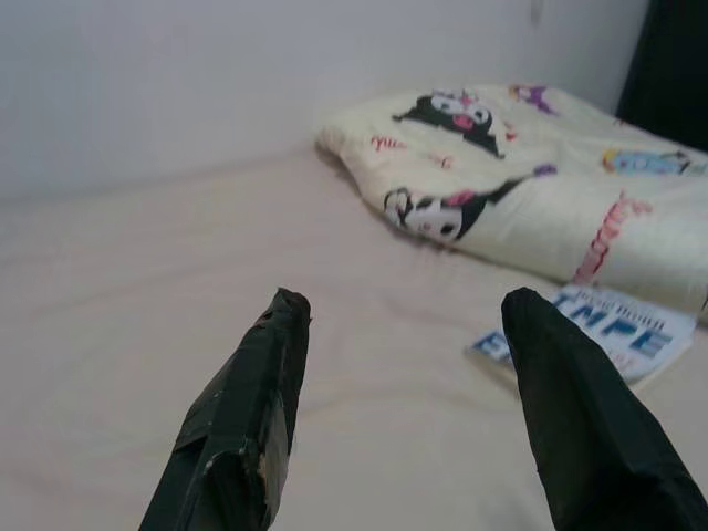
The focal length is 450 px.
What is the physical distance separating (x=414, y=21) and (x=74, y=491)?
3.074ft

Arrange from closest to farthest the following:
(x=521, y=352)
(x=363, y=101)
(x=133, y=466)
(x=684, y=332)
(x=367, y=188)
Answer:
(x=521, y=352) < (x=133, y=466) < (x=684, y=332) < (x=367, y=188) < (x=363, y=101)

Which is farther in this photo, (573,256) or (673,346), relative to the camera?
(573,256)

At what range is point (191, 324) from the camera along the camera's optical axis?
1.748 feet

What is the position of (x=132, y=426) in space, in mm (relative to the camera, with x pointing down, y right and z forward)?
(151, -209, 419)

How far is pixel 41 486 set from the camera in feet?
1.216

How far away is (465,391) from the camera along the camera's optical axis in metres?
0.447

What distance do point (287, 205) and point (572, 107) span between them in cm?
69.6

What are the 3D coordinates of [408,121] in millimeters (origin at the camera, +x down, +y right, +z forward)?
(-273, 99, 858)

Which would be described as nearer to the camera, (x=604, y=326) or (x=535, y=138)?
(x=604, y=326)

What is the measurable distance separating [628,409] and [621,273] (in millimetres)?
540

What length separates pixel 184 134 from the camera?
84.1 centimetres

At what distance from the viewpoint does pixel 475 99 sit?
0.955 metres

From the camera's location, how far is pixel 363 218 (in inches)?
28.90

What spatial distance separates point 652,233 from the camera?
1.707 ft

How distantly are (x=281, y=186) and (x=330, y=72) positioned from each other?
0.859ft

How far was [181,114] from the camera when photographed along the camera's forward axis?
82.4 cm

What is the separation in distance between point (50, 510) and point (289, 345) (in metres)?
0.398

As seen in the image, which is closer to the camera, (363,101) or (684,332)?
(684,332)

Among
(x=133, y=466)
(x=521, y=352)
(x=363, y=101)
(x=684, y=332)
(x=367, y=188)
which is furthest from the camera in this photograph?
(x=363, y=101)

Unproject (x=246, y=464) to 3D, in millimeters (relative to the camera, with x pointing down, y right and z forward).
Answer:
(27, -15, 62)

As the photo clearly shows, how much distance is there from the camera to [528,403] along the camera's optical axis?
91 mm

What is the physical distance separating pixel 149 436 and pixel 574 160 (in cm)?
78.7
